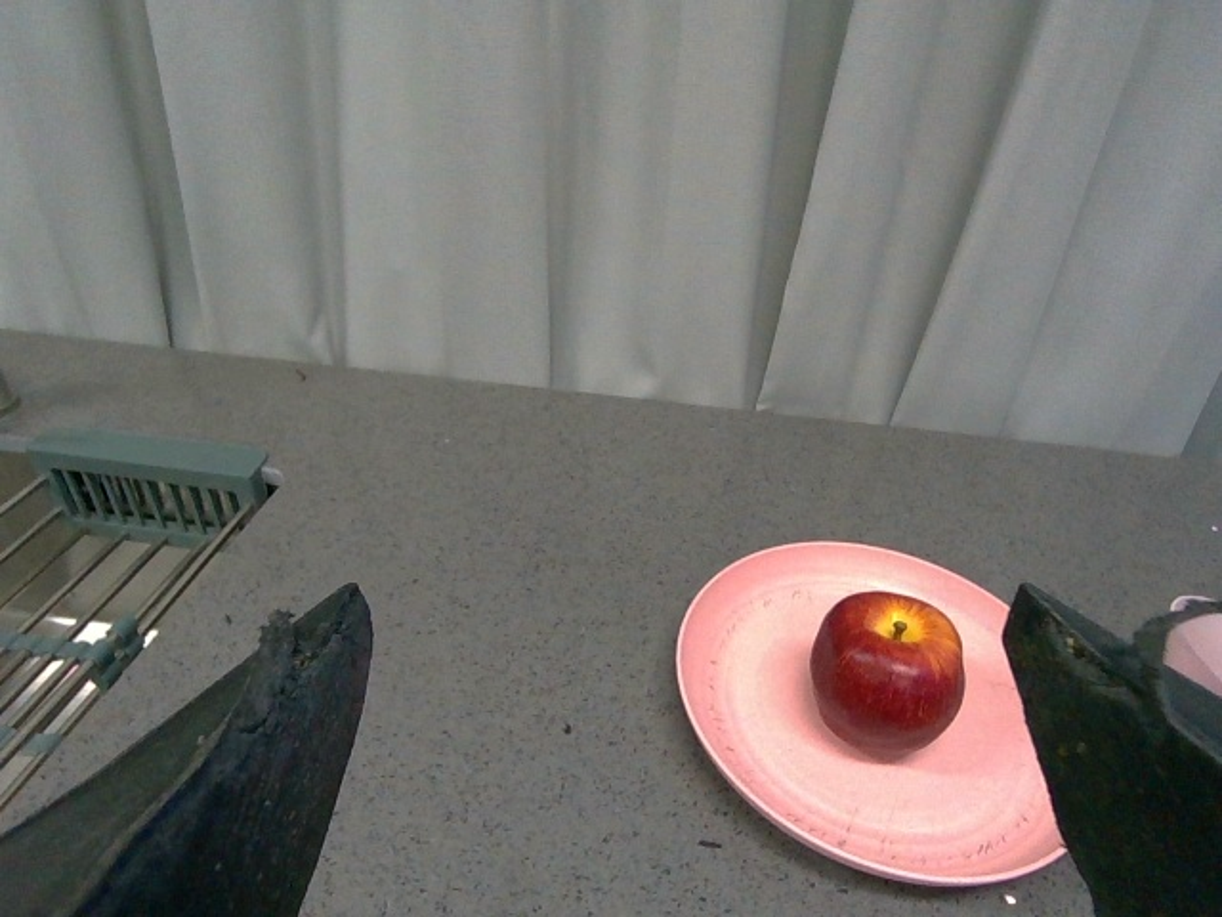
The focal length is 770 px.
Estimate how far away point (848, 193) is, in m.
0.59
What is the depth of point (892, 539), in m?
0.57
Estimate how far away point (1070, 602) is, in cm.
52.6
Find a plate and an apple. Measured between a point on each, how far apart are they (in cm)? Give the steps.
Plate: at (957, 812), depth ≈ 37.9 cm
Apple: at (888, 679), depth ≈ 36.5 cm
Gap across the image ≈ 8.2 cm
Depth gap = 37.9 - 36.5 = 1.4 cm
Distance = sqrt(gap across the image^2 + depth gap^2) = sqrt(8.2^2 + 1.4^2) = 8.3 cm
